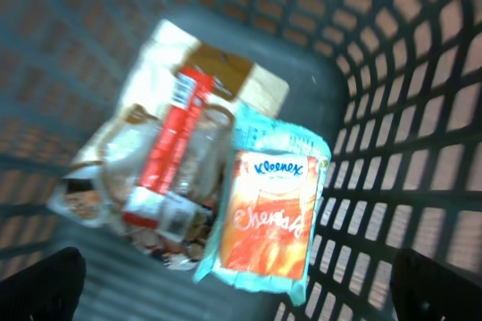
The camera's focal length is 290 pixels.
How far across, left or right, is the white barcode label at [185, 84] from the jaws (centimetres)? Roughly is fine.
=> About 5 cm to the left, I think.
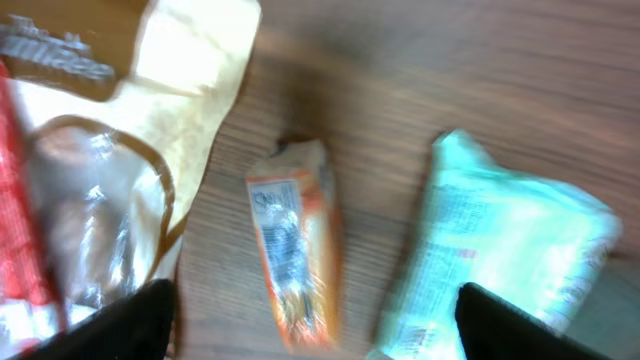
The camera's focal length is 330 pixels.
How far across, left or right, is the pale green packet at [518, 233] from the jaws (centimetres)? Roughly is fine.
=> About 9 cm to the right, I think.
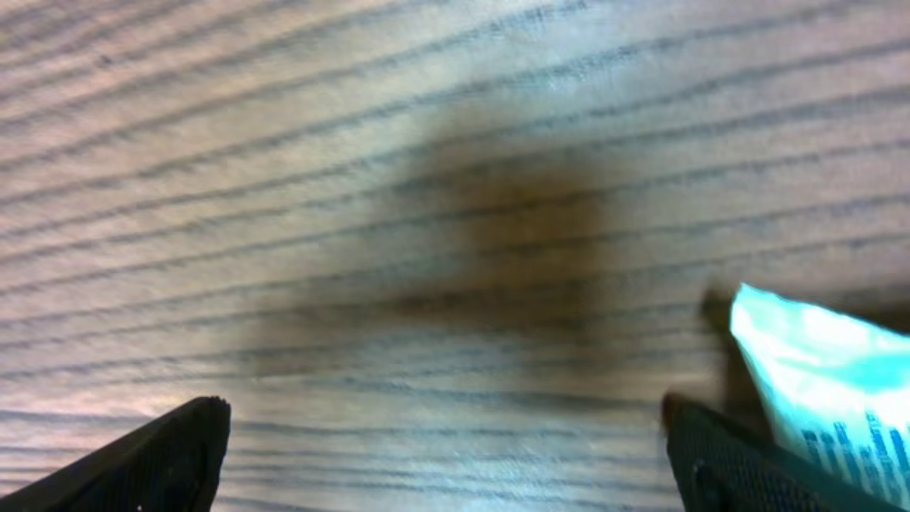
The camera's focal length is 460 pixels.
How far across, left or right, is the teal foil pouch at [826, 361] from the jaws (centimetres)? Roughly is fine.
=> About 6 cm to the right, I think.
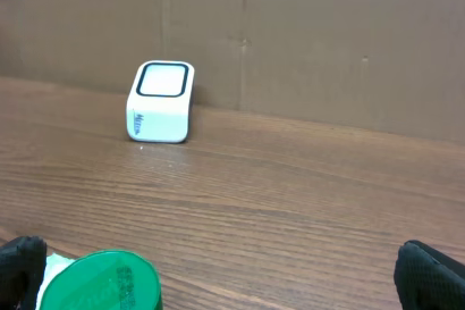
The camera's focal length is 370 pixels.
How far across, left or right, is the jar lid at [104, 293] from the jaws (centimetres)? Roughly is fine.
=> About 7 cm to the left, I think.
